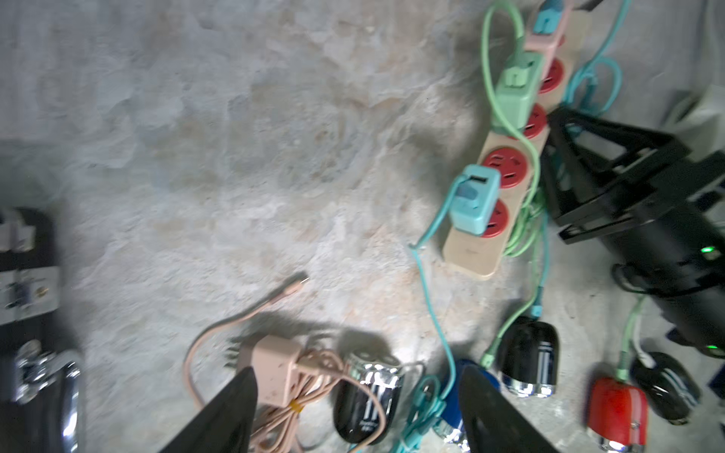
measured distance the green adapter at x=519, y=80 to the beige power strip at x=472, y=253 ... 5.4 inches
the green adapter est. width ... 1.3 inches
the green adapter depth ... 8.0 inches
